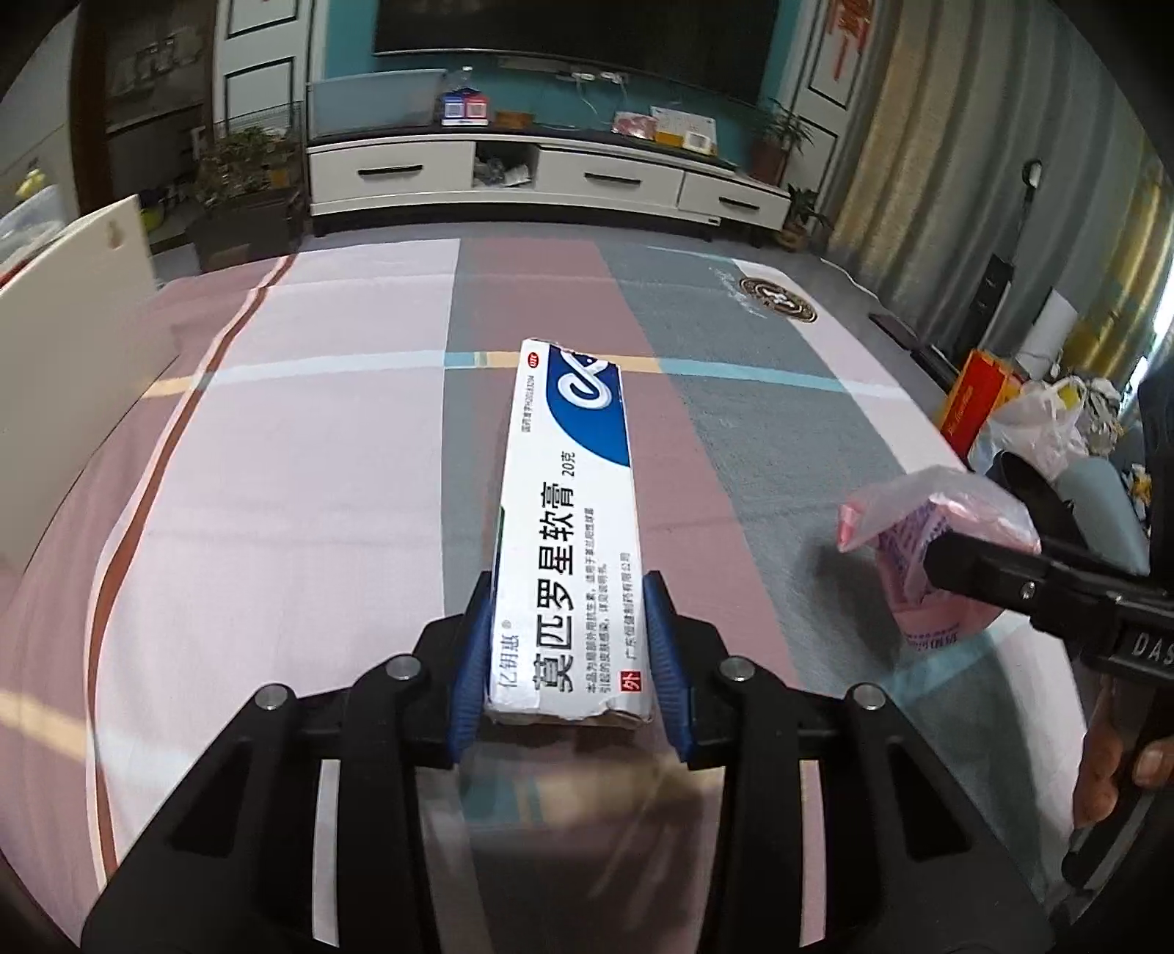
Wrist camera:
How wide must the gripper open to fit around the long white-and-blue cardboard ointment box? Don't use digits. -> four centimetres
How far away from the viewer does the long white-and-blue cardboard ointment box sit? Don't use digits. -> ten centimetres
